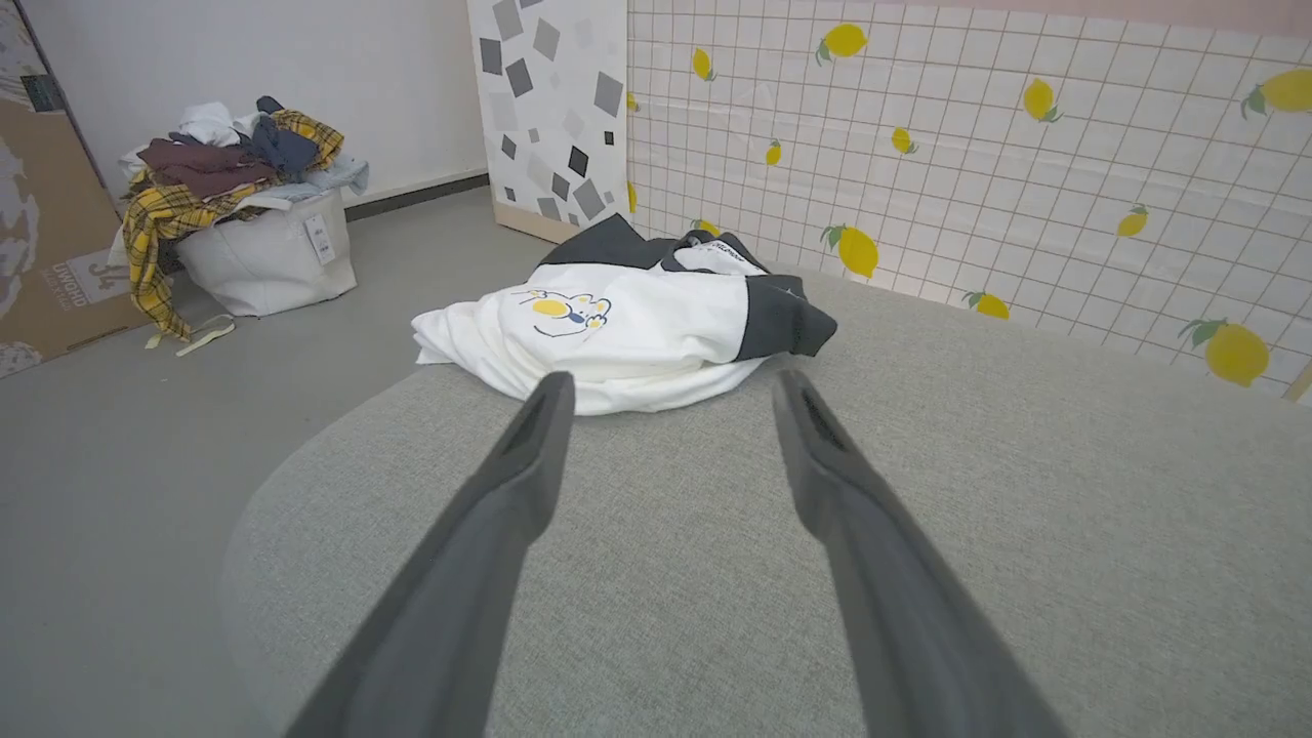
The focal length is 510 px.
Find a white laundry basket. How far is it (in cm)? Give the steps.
Position in the image: (252, 264)
Opposite edges: (257, 217), (285, 309)
Apparent size = √((285 - 257)² + (309 - 217)²) = 96 px
Real size ≈ 20.6 cm
Distance = focal length · real size / apparent size = 510 · 20.6 / 96 = 109.4 cm
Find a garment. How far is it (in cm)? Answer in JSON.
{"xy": [658, 316], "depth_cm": 33.6}
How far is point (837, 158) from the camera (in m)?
0.906
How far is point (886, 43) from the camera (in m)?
0.788
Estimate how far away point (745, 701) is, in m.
0.197
